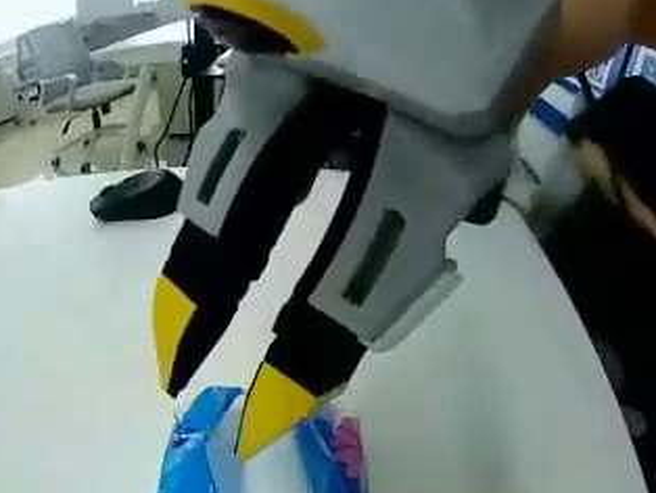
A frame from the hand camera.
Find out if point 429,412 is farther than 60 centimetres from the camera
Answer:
No
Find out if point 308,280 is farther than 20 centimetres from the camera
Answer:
No
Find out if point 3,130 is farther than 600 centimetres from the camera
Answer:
No
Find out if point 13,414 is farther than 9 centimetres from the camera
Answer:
Yes
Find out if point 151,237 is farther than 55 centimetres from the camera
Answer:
No
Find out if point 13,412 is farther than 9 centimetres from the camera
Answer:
Yes
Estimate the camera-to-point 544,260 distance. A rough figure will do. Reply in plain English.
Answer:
It's about 42 centimetres away.
